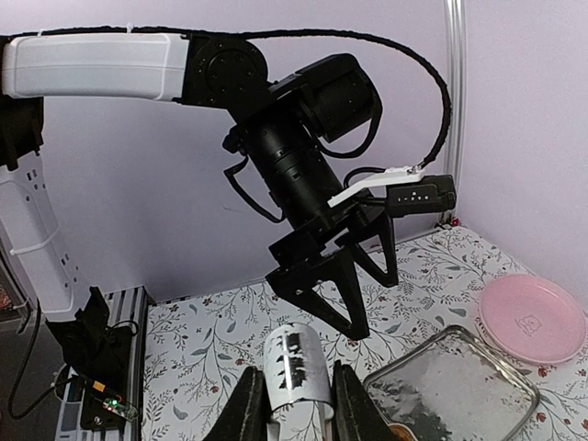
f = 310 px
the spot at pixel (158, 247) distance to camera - 56.1 cm.
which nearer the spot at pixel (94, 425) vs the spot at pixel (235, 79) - The spot at pixel (235, 79).
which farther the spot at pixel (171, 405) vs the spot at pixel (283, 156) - The spot at pixel (171, 405).
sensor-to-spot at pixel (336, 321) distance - 23.0 cm.
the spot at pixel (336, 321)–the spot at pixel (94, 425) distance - 36.5 cm.
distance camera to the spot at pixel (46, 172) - 43.4 cm.
